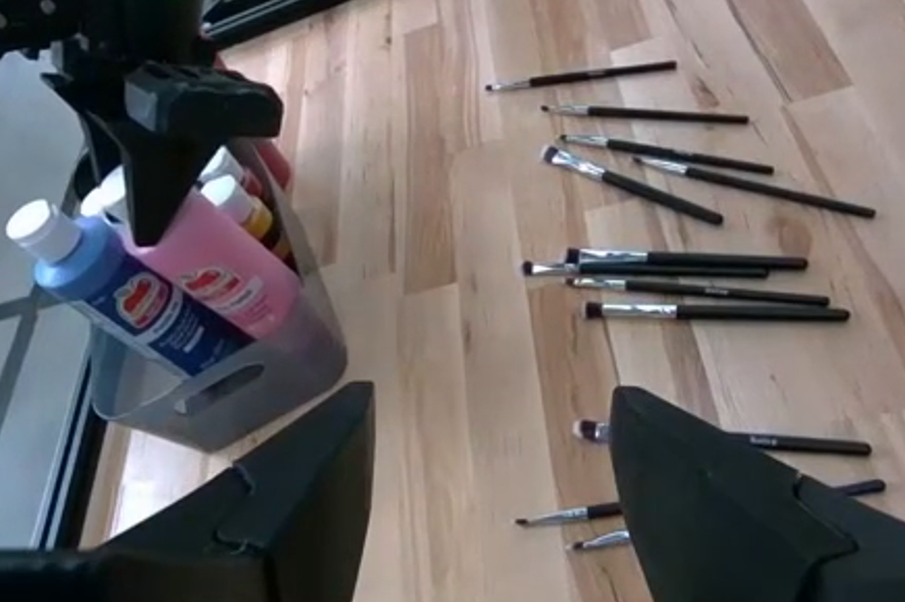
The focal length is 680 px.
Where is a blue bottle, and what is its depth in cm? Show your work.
Pixel: (86, 270)
Edge pixels: (17, 209), (210, 364)
Span in pixels = √((210 - 17)² + (364 - 209)²) = 248 px
Actual span ≈ 13.1 cm
Distance = focal length × actual span / span in pixels = 680 × 13.1 / 248 = 35.9 cm
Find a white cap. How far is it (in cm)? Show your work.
Pixel: (44, 231)
Edge pixels: (18, 211), (71, 251)
Span in pixels = √((71 - 18)² + (251 - 211)²) = 66 px
Actual span ≈ 3.4 cm
Distance = focal length × actual span / span in pixels = 680 × 3.4 / 66 = 35.0 cm
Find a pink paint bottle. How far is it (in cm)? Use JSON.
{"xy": [206, 254], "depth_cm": 35.4}
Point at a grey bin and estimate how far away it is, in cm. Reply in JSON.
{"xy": [206, 409], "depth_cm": 39.1}
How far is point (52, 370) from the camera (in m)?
1.880
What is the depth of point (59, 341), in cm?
194.1
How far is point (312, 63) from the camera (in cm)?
64.4
